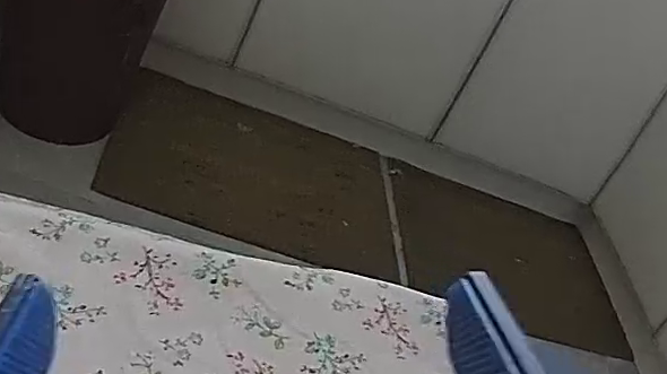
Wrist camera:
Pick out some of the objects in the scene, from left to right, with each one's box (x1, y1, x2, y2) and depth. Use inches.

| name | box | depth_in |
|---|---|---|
| brown floor mat | [93, 70, 398, 281] | 44.5 |
| brown floor mat | [390, 163, 632, 359] | 48.8 |

